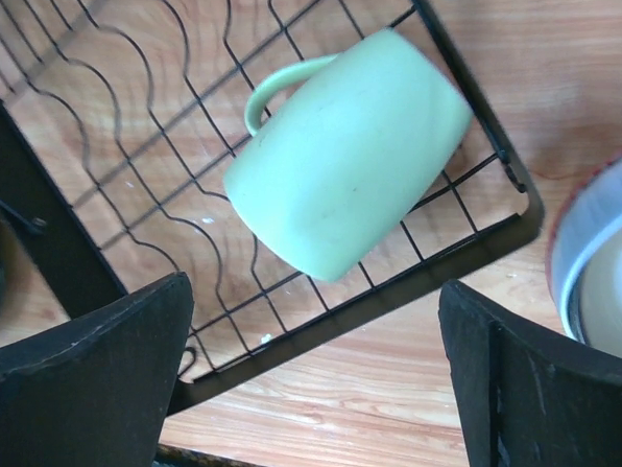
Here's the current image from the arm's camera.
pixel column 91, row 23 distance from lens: 323 mm.
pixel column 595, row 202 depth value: 174 mm.
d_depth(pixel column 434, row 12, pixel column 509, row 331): 142 mm.
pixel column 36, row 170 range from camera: 328 mm.
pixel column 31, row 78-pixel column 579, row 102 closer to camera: Pixel column 579, row 102.
